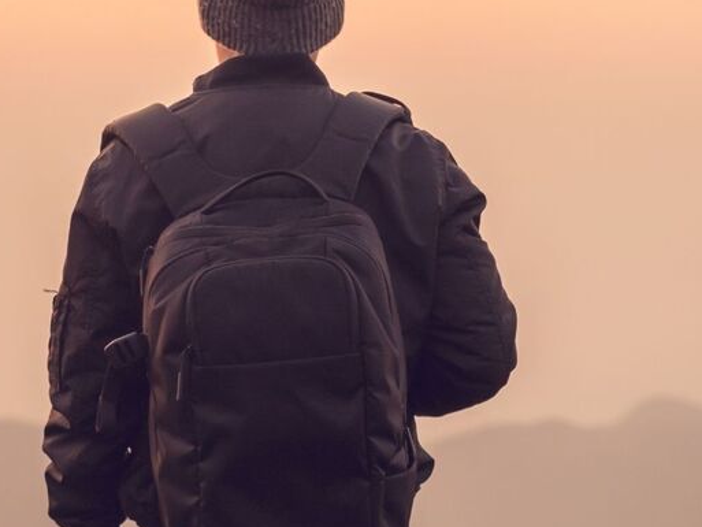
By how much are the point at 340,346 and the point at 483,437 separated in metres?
72.9

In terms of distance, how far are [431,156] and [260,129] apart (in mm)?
286

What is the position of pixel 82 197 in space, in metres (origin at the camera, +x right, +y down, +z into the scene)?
(-0.44, -0.11, 2.58)

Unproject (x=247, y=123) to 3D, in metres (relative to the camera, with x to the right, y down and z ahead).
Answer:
(-0.17, -0.23, 2.52)

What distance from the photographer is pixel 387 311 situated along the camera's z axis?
2.43 metres

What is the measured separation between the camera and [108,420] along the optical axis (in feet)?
8.27

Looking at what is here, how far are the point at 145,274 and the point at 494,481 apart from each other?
69116mm

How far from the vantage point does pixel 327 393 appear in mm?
2358

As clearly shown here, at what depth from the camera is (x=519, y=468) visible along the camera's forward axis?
73895mm

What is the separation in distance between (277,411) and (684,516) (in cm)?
7914

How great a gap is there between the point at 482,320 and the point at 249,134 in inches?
19.5

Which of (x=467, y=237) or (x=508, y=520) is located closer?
(x=467, y=237)

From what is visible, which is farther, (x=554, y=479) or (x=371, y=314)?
(x=554, y=479)

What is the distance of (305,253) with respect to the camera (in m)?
2.37

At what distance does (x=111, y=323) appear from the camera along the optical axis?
8.46ft

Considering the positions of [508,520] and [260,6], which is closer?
[260,6]

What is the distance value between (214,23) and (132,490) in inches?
31.2

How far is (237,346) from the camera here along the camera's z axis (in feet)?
7.70

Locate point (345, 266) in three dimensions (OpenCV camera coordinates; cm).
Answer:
(-1, 0, 238)

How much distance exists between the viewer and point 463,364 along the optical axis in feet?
8.56

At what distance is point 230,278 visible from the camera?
235 centimetres
